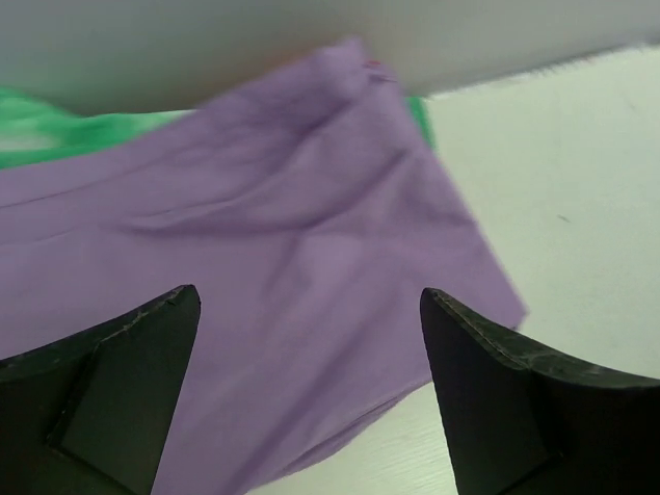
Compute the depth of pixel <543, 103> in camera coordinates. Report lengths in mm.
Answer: Close to 470 millimetres.
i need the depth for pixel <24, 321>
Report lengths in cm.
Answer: 24.2 centimetres from the camera.
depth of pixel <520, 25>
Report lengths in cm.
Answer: Pixel <520, 25> sits about 38.6 centimetres away.
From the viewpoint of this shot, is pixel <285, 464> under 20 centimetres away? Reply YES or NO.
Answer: NO.
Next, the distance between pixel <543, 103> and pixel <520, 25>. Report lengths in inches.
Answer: It comes to 4.5 inches.
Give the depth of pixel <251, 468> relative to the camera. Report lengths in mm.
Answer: Roughly 249 millimetres from the viewpoint.
